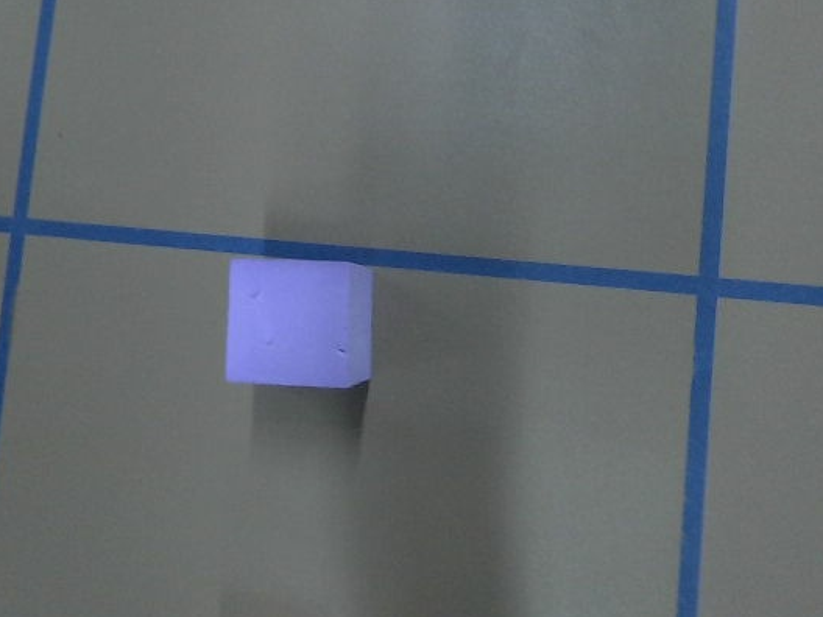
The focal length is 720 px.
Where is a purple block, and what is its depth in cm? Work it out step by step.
Position in the image: (300, 312)
Edge pixels: (228, 321), (370, 325)
Size in the image = sqrt((370 - 228)**2 + (325 - 321)**2) = 142 px
Real size ~ 8.3 cm
Distance from the camera = focal length * real size / size in the image = 720 * 8.3 / 142 = 42.1 cm
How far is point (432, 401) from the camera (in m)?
0.44
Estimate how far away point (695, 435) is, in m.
0.41
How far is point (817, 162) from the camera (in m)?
0.42
